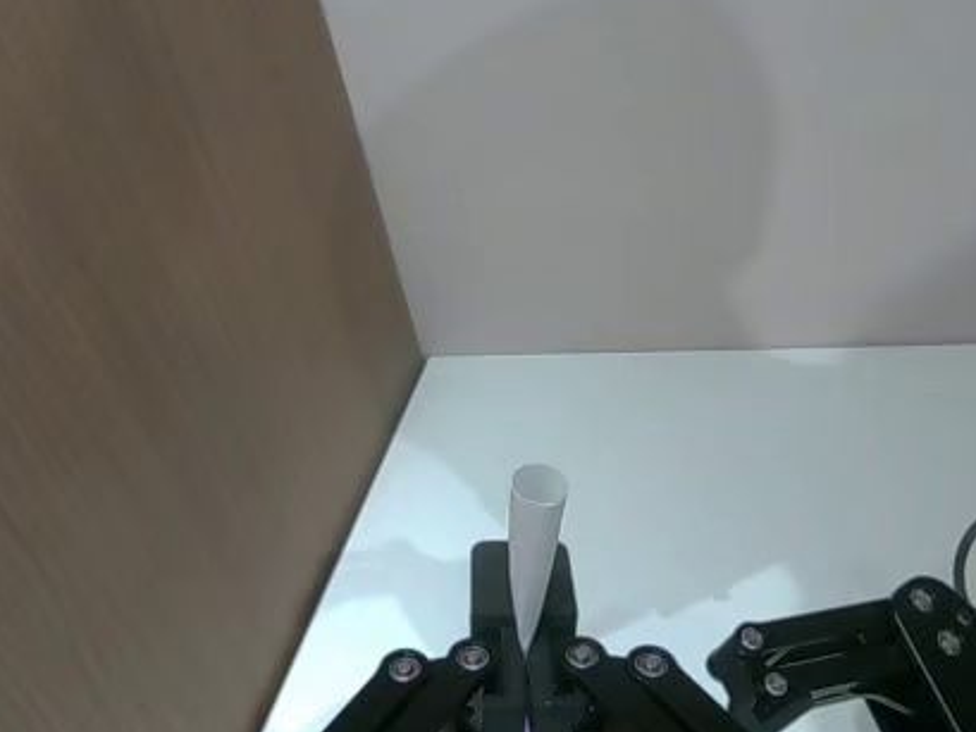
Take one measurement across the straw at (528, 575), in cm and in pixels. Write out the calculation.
Real span ≈ 3.0 cm
Opposite edges: (521, 647), (541, 467)
Span in the image = √((541 - 521)² + (647 - 467)²) = 181 px
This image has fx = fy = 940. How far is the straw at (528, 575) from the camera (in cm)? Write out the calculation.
Distance = focal length × real span / span in the image = 940 × 3.0 / 181 = 15.6 cm
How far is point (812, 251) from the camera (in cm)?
62.5
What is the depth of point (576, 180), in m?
0.626
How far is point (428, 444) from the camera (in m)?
0.663
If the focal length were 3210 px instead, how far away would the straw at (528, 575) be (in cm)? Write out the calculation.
Distance = focal length × real span / span in the image = 3210 × 3.0 / 181 = 53.2 cm
